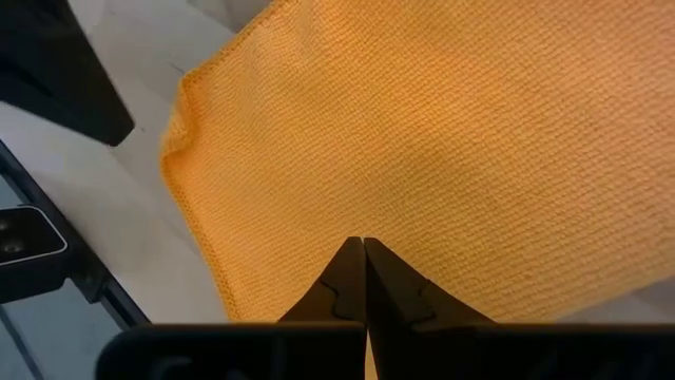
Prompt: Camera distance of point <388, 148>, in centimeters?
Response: approximately 12.1 centimeters

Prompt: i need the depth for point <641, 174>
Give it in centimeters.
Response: approximately 9.2 centimeters

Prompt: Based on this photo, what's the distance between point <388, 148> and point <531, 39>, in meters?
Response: approximately 0.054 meters

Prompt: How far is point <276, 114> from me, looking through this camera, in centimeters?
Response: approximately 14.3 centimeters

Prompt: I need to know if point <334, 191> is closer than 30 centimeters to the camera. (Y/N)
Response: Y

